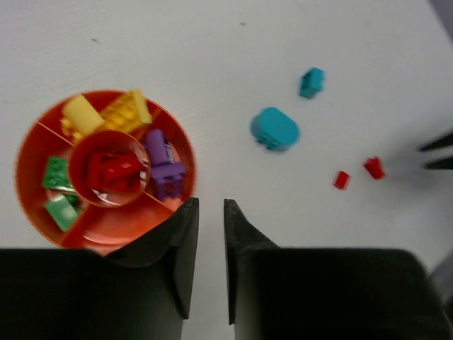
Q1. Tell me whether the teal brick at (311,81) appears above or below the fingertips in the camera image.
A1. The teal brick at (311,81) appears above the fingertips in the camera image.

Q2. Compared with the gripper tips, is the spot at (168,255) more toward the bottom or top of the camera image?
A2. The spot at (168,255) is closer to the bottom edge than the gripper tips.

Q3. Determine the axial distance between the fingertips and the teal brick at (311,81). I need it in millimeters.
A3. 264 mm more.

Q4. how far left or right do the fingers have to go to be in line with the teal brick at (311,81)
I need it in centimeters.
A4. Close to 13.1 cm to the right.

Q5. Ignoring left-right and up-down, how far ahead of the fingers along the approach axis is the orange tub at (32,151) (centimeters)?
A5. Close to 8.2 cm.

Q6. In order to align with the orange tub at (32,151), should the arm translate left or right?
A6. Looks like left.

